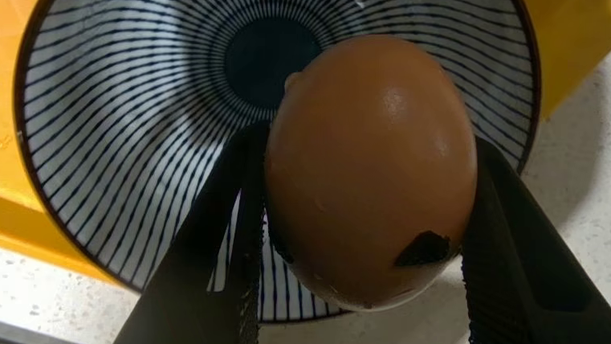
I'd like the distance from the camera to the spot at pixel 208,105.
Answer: Approx. 0.16 metres
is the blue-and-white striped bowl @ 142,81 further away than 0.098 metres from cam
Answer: Yes
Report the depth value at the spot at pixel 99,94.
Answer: Approx. 0.13 metres
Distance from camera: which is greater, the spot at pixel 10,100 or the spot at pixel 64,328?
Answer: The spot at pixel 64,328
